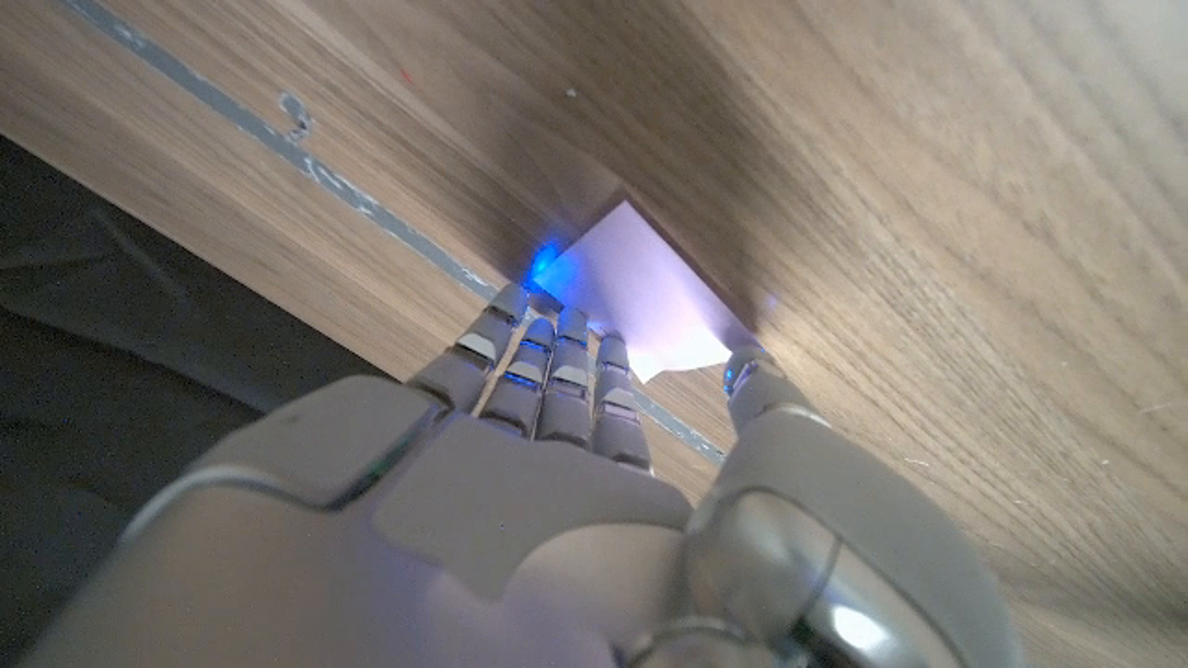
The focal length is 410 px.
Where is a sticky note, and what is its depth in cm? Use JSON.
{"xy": [641, 297], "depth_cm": 15.6}
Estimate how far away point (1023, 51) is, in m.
0.072
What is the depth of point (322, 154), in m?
0.171
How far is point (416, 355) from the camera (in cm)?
30.4
